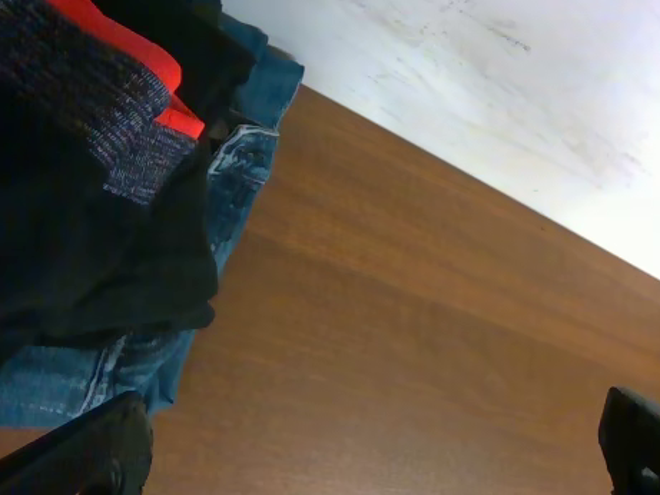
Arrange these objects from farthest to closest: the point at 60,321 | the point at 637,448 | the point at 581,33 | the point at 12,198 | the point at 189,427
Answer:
1. the point at 189,427
2. the point at 581,33
3. the point at 60,321
4. the point at 12,198
5. the point at 637,448

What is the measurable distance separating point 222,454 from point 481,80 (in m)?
0.35

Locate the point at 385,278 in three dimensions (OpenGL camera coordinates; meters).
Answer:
(0.054, -0.029, -0.440)

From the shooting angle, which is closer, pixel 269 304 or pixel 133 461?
pixel 133 461

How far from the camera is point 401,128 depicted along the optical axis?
455 millimetres

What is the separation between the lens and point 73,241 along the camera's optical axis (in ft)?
0.56

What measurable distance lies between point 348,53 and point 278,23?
5.8cm

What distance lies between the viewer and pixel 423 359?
0.44 meters

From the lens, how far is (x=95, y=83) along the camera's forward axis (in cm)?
16.8

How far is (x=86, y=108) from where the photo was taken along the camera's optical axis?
166 mm

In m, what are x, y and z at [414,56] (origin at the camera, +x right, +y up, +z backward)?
(0.066, 0.149, -0.357)

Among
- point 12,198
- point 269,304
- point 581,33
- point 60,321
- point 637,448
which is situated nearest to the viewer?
point 637,448

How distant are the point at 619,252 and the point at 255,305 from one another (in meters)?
0.49

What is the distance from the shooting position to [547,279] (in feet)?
1.74

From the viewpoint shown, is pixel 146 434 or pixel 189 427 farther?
pixel 189 427

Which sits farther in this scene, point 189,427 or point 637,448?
point 189,427

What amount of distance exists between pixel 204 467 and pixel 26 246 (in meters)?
0.25

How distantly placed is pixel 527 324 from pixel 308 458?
284 millimetres

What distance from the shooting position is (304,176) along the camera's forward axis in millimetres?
422

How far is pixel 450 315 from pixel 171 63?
0.37 metres

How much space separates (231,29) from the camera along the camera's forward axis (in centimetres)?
36.7

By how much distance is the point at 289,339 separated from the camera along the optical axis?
0.39 meters

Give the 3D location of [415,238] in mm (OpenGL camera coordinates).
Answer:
(87, 9, -461)
